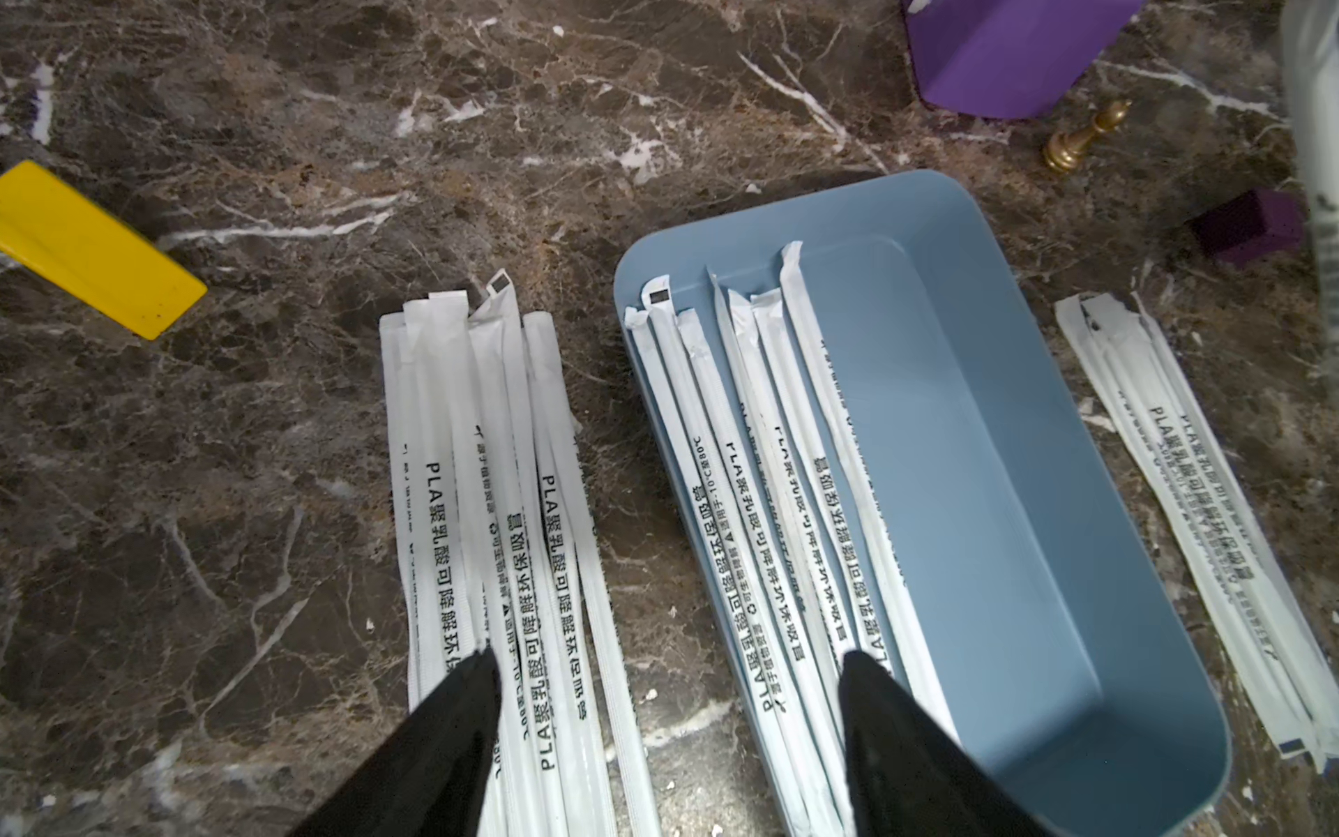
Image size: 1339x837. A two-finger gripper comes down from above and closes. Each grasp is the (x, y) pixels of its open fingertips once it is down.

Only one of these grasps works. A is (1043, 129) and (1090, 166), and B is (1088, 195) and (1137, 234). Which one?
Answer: A

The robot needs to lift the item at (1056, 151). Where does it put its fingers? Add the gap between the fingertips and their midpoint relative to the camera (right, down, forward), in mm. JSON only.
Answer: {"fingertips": [[1054, 181], [1078, 119]], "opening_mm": 55, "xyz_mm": [256, -150, 292]}

